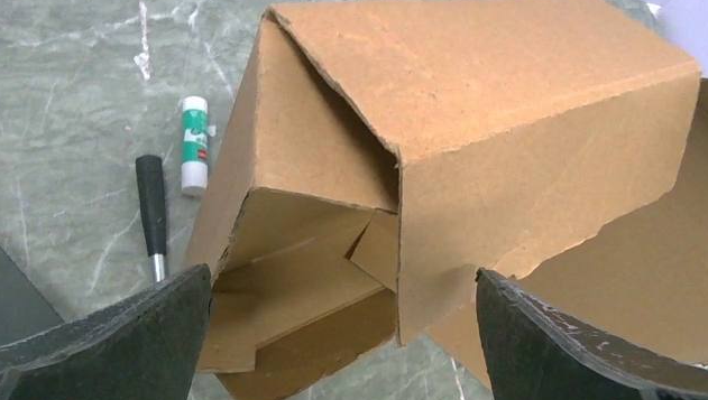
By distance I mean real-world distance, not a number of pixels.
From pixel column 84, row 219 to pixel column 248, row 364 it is 16 cm.
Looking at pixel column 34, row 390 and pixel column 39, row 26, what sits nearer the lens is pixel column 34, row 390.
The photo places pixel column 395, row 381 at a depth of 39 cm.
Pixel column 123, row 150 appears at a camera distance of 38 cm.
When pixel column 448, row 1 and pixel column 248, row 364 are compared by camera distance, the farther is pixel column 248, row 364.
